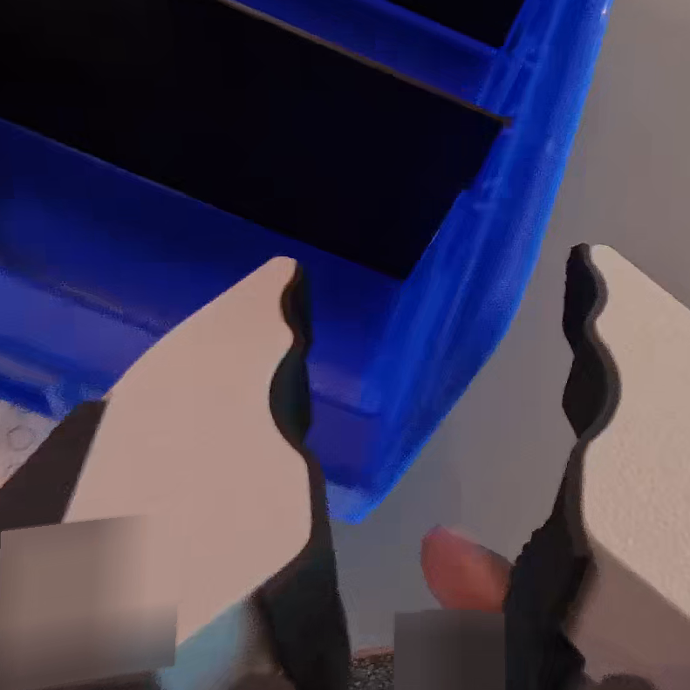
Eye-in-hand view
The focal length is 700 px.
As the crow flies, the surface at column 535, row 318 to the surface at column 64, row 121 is 15cm.
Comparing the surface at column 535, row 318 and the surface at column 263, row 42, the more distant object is the surface at column 535, row 318.
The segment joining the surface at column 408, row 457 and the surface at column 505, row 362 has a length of 10cm.
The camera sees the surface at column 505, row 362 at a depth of 22cm.
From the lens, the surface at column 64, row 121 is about 21cm away.
